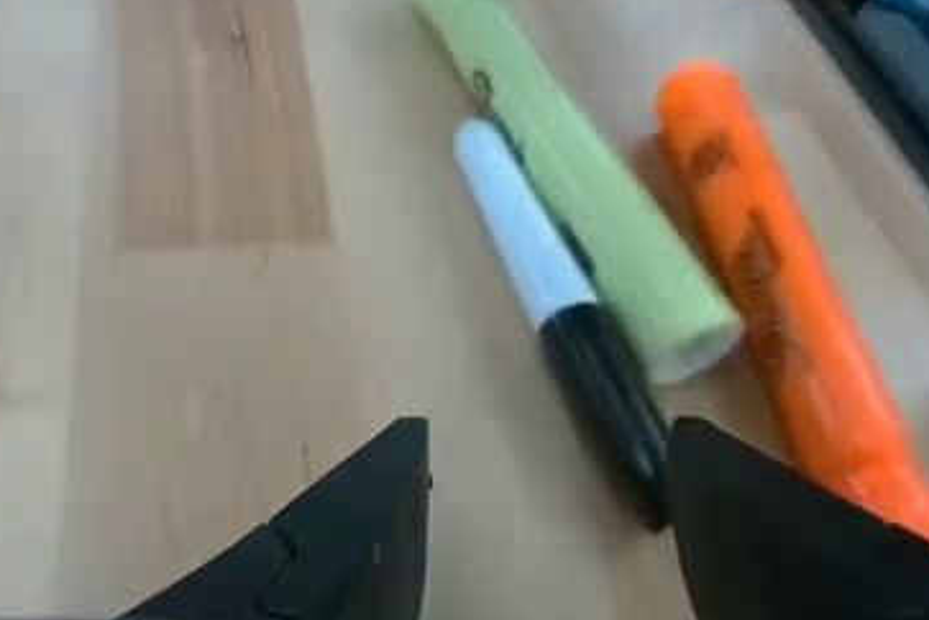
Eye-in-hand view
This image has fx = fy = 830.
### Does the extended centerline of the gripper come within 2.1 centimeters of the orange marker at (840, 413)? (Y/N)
N

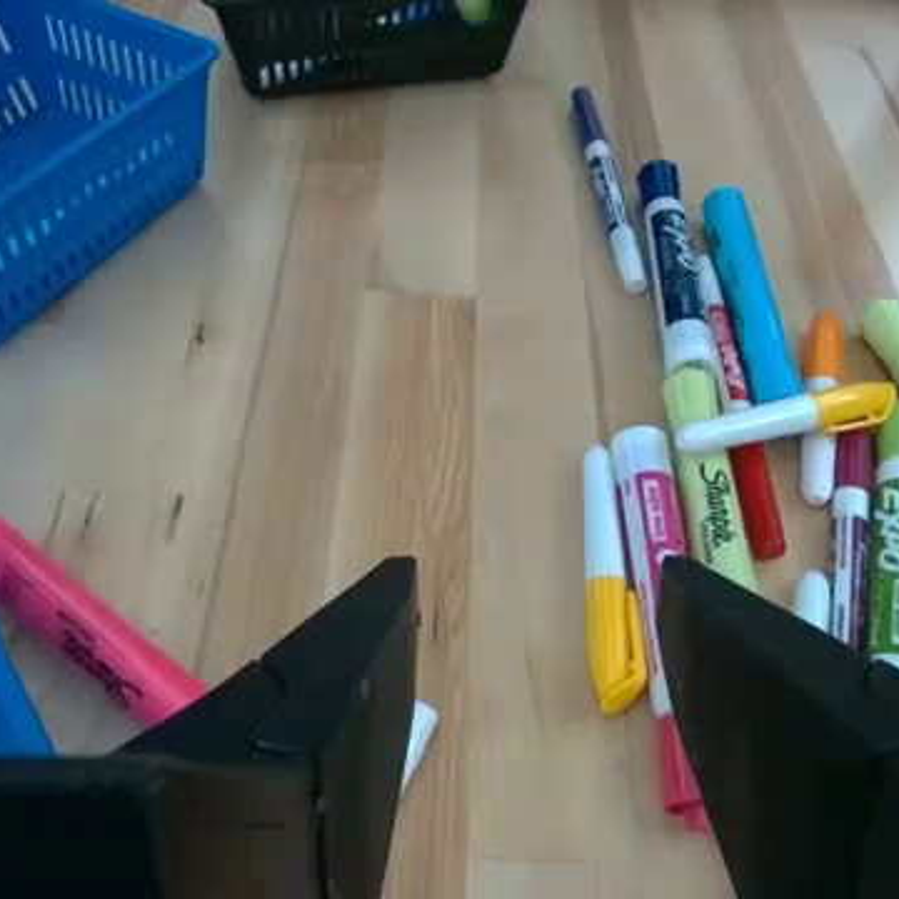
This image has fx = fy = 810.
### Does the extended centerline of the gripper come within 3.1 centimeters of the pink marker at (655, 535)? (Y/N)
N

